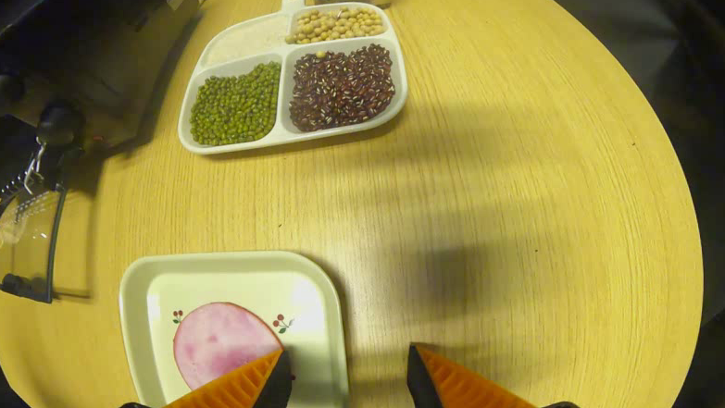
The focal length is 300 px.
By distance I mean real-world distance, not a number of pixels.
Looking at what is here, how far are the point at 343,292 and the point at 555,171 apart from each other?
0.151 metres

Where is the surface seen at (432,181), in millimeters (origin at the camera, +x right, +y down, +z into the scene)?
(39, -14, 161)

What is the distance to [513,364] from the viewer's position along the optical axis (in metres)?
0.125

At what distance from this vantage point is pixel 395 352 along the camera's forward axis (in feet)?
0.442

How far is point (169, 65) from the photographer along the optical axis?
0.231m

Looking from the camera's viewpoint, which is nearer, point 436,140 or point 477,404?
point 477,404

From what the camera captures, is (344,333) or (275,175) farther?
(275,175)

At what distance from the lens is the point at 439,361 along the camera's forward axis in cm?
11.6

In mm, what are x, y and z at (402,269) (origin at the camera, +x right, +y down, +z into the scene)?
(21, 38, 148)

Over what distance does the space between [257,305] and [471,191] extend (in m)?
0.139

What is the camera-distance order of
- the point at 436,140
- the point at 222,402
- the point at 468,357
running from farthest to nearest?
the point at 436,140 > the point at 468,357 > the point at 222,402

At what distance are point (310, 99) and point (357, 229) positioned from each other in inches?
3.72

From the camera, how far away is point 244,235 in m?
0.162

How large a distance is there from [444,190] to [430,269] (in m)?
0.050

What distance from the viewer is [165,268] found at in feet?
0.508

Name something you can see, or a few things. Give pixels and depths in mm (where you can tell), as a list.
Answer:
- oven (95, 50)
- square cream plate (308, 299): 145 mm

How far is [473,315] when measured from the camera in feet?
0.448

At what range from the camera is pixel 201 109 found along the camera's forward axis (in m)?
0.182
